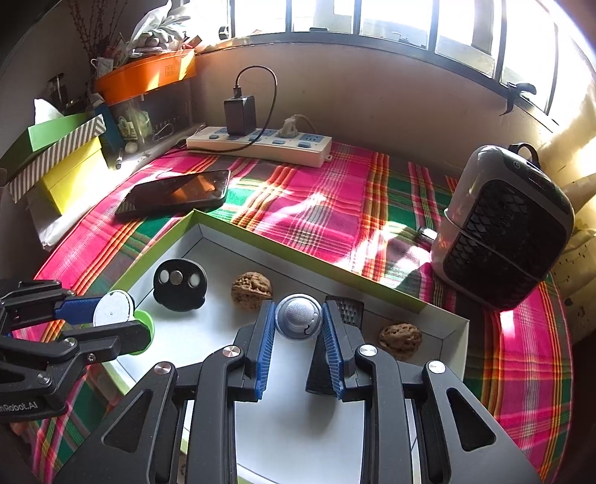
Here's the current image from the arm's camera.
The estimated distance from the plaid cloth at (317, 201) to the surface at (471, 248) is 17.1 cm.
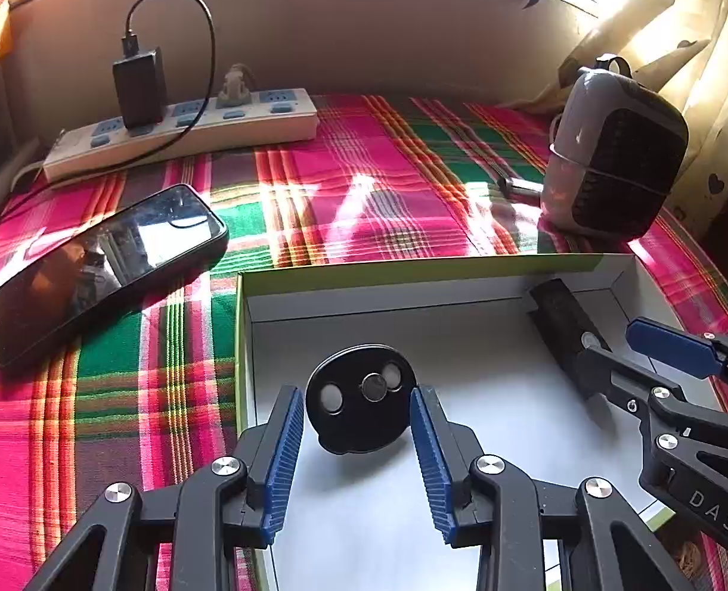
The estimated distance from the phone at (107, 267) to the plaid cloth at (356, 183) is 17.6 cm.
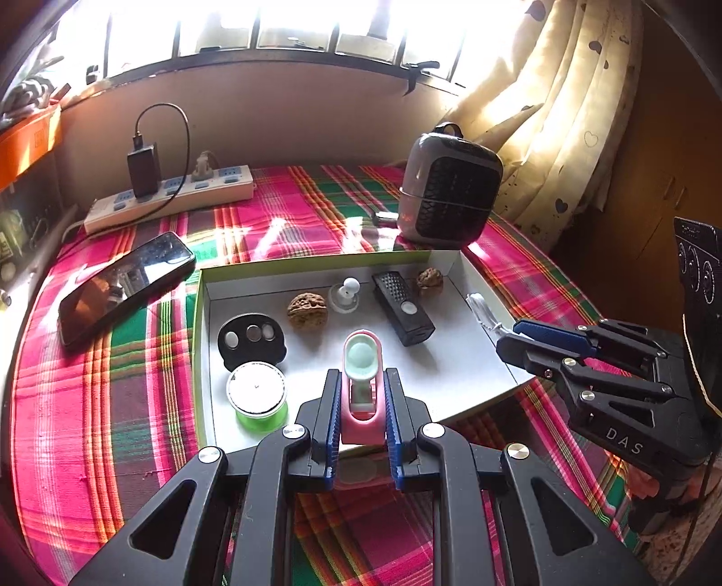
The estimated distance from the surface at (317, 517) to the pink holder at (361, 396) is 8.8 cm.
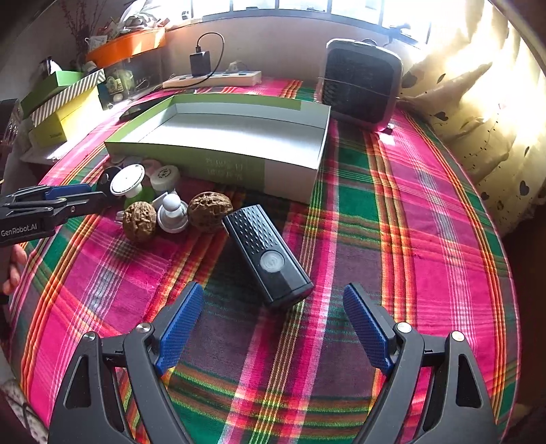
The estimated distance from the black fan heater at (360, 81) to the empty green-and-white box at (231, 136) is 18.9 cm.
